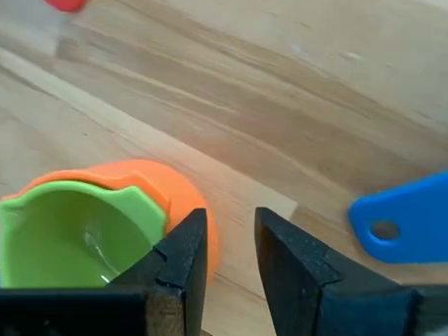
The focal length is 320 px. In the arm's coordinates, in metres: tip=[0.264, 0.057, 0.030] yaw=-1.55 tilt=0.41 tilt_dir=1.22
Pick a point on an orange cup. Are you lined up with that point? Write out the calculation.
Orange cup: at (183, 201)
Spot straight below the gripper: (261, 188)
Gap right in the image ≈ -0.026 m
Gap up in the image ≈ -0.001 m
Image right, in the arm's axes = (cos(yaw), sin(yaw)) = (cos(-1.55), sin(-1.55)) = (0.021, -1.000)
Image up, in the arm's axes = (-sin(yaw), cos(yaw)) = (1.000, 0.021)
Move = gap right × image right + gap up × image up = -0.026 × (0.021, -1.000) + (-0.001) × (1.000, 0.021) = (-0.002, 0.026) m
Target = tip + move = (0.264, 0.057) + (-0.002, 0.026) = (0.262, 0.083) m
Length of the move = √((-0.002)² + 0.026²) = 0.026 m
Lined up (within 0.02 m)? 0.026 ≥ 0.02, so no
